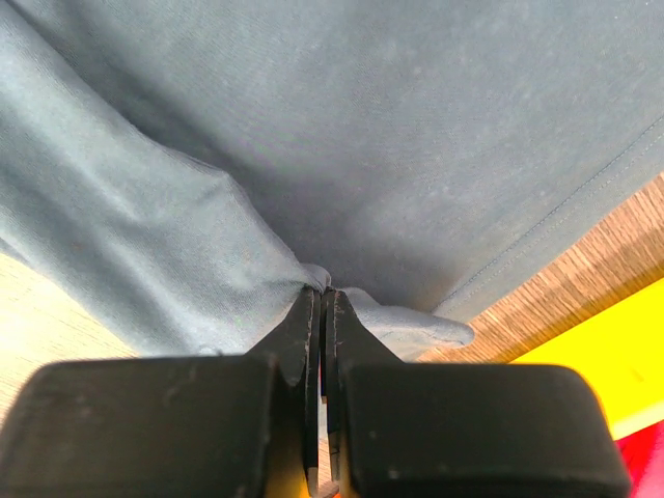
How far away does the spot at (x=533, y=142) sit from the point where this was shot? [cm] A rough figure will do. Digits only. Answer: 17
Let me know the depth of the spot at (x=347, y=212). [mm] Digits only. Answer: 176
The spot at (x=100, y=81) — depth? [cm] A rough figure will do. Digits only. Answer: 14
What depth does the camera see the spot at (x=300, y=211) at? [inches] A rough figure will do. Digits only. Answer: 7
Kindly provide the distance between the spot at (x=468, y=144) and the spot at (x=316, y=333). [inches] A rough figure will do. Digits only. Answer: 4
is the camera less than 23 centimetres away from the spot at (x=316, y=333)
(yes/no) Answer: Yes
